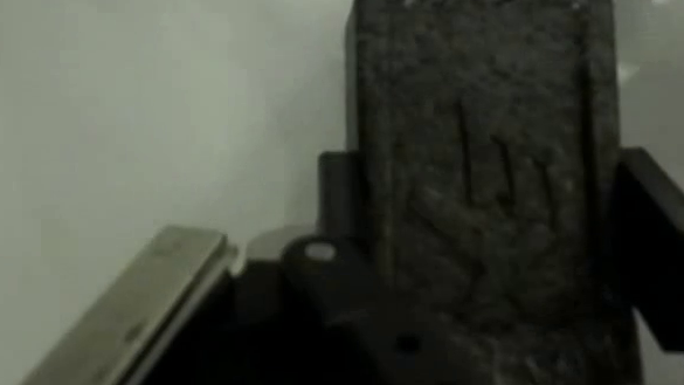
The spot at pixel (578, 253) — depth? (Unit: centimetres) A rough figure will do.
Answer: The spot at pixel (578, 253) sits about 16 centimetres away.
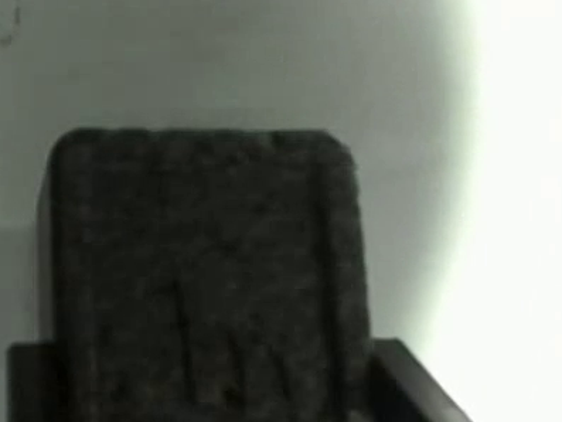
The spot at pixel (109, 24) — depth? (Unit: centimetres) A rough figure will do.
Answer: The spot at pixel (109, 24) sits about 22 centimetres away.
